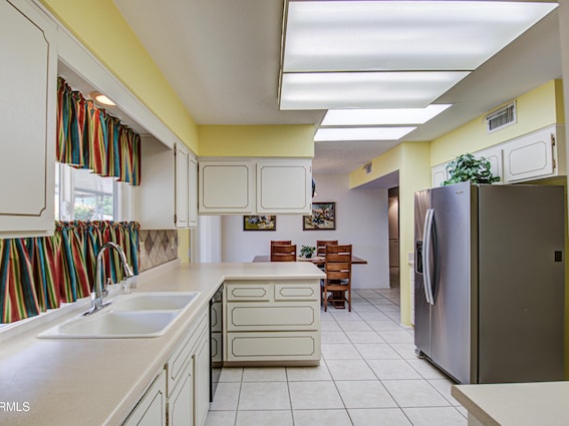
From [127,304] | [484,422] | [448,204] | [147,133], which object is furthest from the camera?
[448,204]

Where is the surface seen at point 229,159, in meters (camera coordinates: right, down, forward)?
(-0.62, -0.59, 3.61)

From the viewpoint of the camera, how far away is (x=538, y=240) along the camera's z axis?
103 inches

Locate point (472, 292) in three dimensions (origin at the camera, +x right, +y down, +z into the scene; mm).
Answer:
(1493, 631, 2608)

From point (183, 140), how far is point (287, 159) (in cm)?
118

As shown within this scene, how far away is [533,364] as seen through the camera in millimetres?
2606

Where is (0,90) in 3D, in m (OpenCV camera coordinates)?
(-0.72, -0.31, 0.81)

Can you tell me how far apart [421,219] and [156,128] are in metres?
2.63

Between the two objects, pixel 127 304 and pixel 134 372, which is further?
pixel 127 304

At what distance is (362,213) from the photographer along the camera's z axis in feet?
22.9

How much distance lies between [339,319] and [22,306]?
411 cm

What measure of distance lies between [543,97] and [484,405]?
8.81 feet

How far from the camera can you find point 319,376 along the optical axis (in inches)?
114

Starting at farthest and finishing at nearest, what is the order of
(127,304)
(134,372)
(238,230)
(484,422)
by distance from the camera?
(238,230) → (127,304) → (134,372) → (484,422)

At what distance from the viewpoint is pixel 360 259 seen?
6.37 meters

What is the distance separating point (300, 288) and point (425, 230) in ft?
4.31

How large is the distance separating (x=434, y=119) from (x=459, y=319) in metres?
1.98

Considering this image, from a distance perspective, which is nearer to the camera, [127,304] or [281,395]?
[127,304]

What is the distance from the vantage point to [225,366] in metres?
3.05

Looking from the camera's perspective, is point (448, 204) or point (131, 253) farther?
point (448, 204)

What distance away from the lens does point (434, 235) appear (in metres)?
3.05

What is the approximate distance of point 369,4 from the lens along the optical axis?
1.39 metres

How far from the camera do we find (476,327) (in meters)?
2.60
